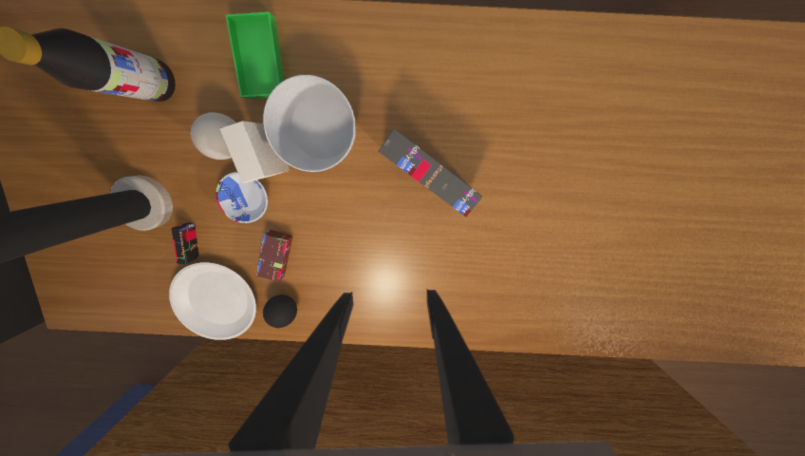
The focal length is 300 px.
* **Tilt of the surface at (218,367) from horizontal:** 90°
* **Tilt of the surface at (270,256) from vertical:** 90°
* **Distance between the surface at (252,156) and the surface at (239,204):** 5.6 inches
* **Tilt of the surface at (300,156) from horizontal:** 74°
